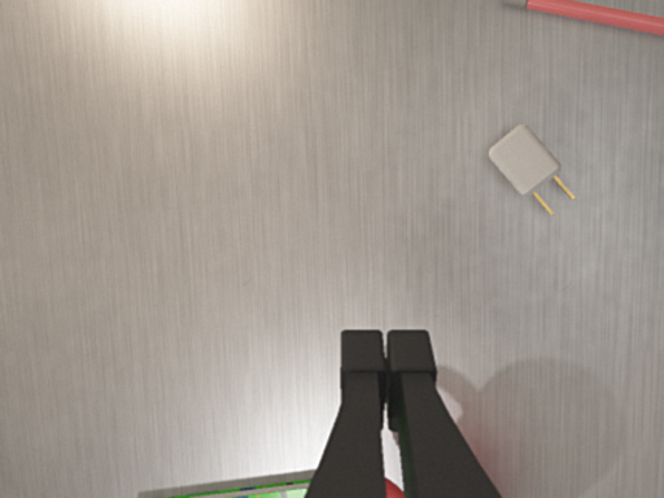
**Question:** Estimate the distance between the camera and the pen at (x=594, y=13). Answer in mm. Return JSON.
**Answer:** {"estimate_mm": 273}

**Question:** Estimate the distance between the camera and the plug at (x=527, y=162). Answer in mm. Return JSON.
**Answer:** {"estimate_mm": 272}

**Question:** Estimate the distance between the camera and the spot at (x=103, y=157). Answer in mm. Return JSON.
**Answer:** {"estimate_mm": 373}

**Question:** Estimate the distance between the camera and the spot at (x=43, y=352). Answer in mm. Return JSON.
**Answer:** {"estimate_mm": 409}

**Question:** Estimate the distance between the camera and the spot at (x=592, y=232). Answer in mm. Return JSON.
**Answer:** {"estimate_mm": 293}

